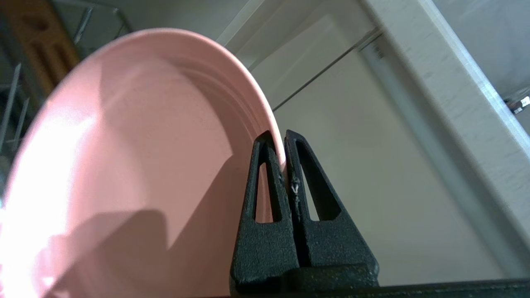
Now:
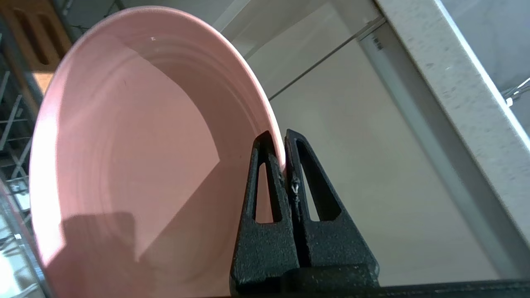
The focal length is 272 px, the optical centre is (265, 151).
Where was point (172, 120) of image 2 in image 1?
[174, 141]
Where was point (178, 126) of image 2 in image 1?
[180, 148]
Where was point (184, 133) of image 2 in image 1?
[185, 154]
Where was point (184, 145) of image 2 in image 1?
[186, 165]
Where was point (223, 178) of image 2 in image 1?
[223, 197]
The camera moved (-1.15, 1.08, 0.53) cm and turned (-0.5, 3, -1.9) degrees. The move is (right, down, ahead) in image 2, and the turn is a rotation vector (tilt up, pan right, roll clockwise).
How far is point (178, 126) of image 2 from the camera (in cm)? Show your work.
Match in image 1: (180, 148)
Lens distortion: small
Corrected for the turn = (180, 148) rotated by (0.5, -3, 1.9) degrees = (164, 142)
Parallax in y = 142 - 126 = 16 px
Pixels from centre = 142 - 151 = -9 px
Depth = (focal length * move down - pixels from centre * move ahead) / parallax = (272 * 1.08 - (-9) * 0.53) / 16 = (293.76 - (-4.77)) / 16 = 298.53 / 16 = 18.7 cm
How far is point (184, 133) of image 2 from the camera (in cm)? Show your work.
Match in image 1: (185, 154)
Lens distortion: small
Corrected for the turn = (185, 154) rotated by (0.5, -3, 1.9) degrees = (169, 149)
Parallax in y = 149 - 133 = 16 px
Pixels from centre = 149 - 151 = -2 px
Depth = (focal length * move down - pixels from centre * move ahead) / parallax = (272 * 1.08 - (-2) * 0.53) / 16 = (293.76 - (-1.06)) / 16 = 294.82 / 16 = 18.4 cm
